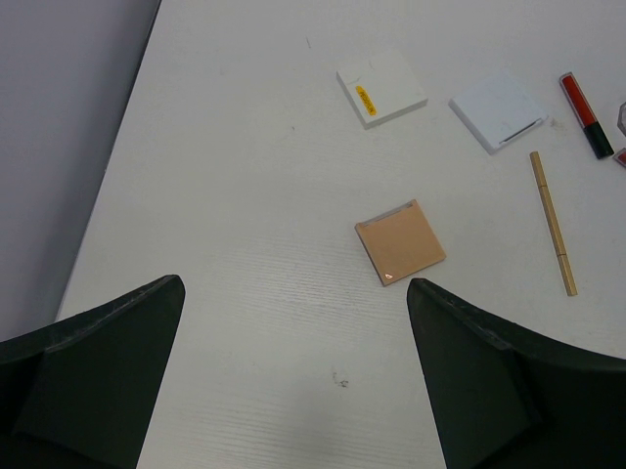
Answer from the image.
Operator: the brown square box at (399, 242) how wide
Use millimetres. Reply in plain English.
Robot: 66 millimetres
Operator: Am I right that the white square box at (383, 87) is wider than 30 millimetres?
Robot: yes
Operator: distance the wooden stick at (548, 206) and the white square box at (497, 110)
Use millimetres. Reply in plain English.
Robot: Estimated: 114 millimetres.
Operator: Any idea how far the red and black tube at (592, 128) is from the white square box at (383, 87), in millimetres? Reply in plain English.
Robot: 223 millimetres
